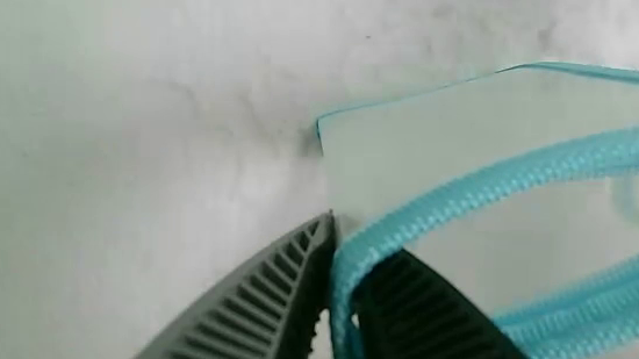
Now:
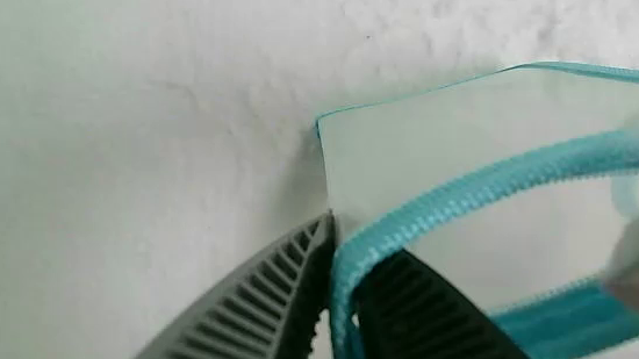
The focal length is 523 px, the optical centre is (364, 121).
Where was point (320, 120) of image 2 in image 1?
[320, 120]
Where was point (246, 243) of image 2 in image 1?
[247, 242]
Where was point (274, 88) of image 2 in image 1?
[275, 88]
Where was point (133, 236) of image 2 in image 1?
[134, 235]
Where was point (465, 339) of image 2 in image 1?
on the gripper
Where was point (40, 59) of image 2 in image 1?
[43, 59]
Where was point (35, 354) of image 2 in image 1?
[37, 352]
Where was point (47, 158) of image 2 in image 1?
[49, 157]
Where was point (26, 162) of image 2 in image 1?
[29, 161]
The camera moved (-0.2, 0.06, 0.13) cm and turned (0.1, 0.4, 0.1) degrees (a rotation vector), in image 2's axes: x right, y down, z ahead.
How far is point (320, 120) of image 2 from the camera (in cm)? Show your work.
Match in image 1: (320, 120)
Lens distortion: small
Without the rotation = (320, 120) rotated by (-0.1, -0.4, -0.1) degrees = (316, 121)
Shift in x = 316 - 320 = -4 px, too small to triangulate
Depth by eye ≈ 30.3 cm
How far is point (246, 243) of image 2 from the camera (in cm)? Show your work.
Match in image 1: (247, 242)
Lens distortion: small
Without the rotation = (247, 242) rotated by (-0.1, -0.4, -0.1) degrees = (243, 243)
Shift in x = 243 - 246 = -3 px, too small to triangulate
Depth by eye ≈ 29.7 cm
